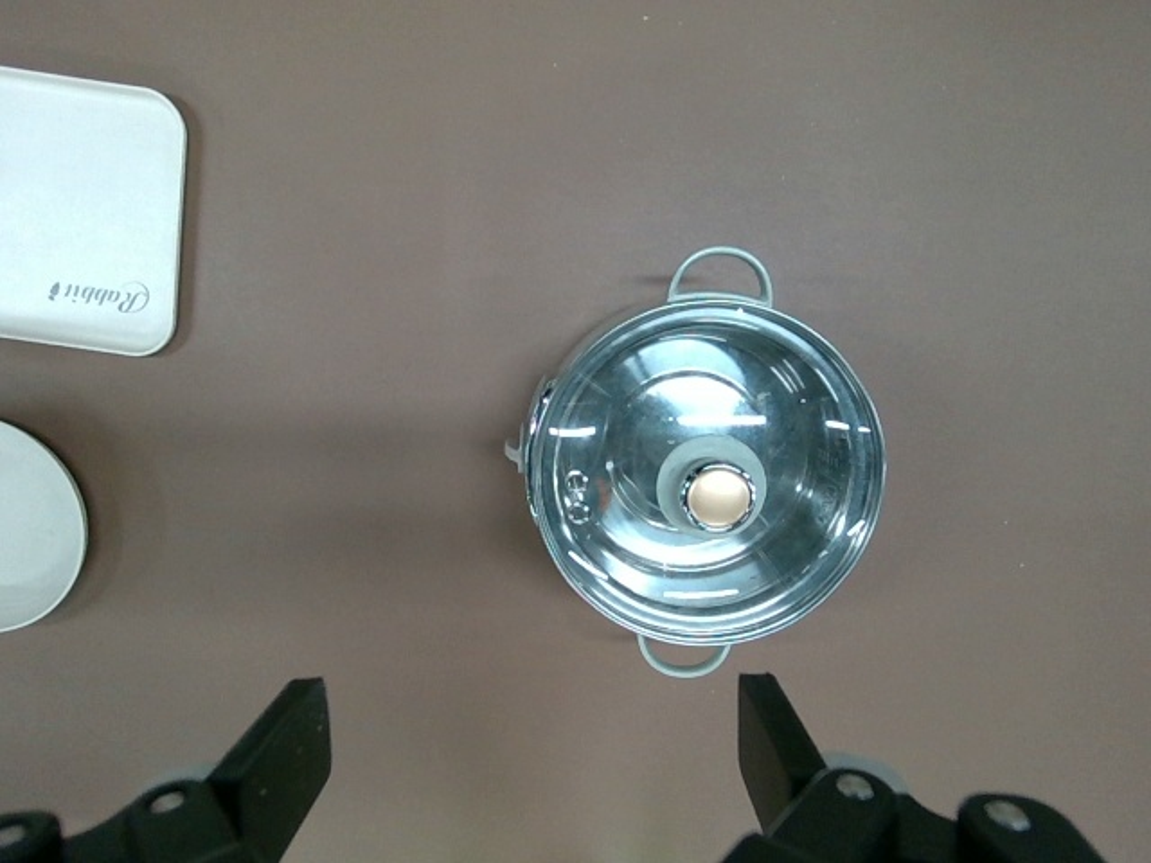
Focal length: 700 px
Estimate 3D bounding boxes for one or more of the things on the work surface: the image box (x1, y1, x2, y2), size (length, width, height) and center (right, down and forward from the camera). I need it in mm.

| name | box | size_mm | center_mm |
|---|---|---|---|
| pot with glass lid | [507, 246, 885, 676] | [288, 251, 182] | [99, 49, 518] |

